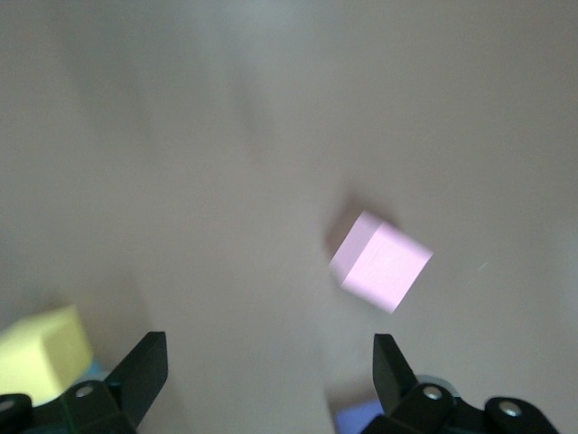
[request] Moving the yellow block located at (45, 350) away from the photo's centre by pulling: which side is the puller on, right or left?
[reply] Left
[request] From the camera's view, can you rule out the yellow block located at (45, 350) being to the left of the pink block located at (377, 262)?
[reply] No
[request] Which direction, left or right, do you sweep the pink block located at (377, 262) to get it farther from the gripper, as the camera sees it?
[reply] Right
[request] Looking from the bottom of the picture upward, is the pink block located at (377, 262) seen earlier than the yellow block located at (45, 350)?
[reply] No
